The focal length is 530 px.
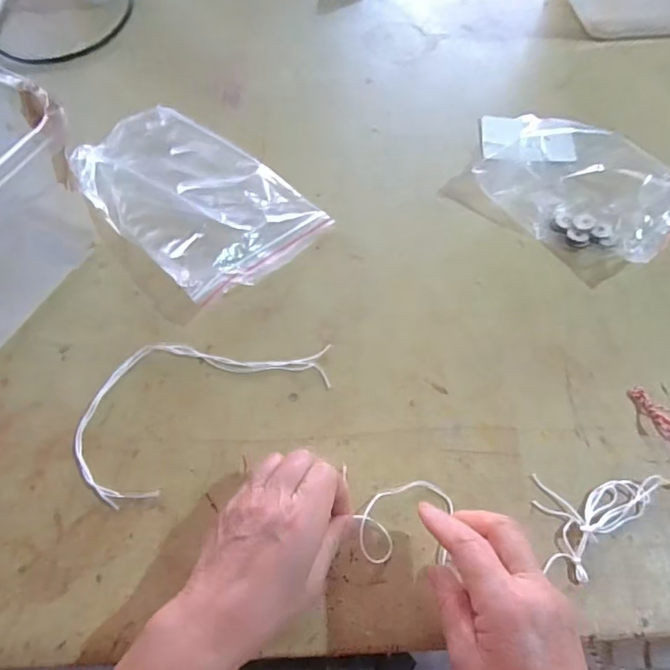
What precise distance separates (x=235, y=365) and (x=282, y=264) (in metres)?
0.105

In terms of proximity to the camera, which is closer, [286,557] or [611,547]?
[286,557]

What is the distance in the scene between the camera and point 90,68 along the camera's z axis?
64.0 centimetres

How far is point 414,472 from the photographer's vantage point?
37.8cm

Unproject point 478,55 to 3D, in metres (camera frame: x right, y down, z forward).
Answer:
(0.161, -0.306, 0.655)

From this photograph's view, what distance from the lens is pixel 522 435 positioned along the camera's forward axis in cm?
39.3

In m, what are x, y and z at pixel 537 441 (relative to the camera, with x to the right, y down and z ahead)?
(0.153, 0.083, 0.392)

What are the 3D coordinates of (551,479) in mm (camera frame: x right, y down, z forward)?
(159, 108, 375)

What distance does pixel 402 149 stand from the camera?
563 mm

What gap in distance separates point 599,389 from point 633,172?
7.91 inches

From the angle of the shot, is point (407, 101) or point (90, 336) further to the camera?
point (407, 101)

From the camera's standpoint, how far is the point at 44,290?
18.49 inches

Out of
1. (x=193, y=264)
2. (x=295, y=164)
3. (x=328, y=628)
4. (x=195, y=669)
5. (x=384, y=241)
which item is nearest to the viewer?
(x=195, y=669)

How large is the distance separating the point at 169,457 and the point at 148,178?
0.852 feet

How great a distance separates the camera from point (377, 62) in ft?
2.096

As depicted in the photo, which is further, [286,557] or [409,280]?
[409,280]

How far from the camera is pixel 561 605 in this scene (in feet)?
0.840

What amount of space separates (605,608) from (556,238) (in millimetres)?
313

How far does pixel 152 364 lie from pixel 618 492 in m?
0.367

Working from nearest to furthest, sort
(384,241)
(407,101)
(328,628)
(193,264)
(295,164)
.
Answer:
(328,628), (193,264), (384,241), (295,164), (407,101)

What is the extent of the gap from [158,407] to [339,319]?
6.38 inches

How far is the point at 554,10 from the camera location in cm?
70.3

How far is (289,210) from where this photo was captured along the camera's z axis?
48.6 cm
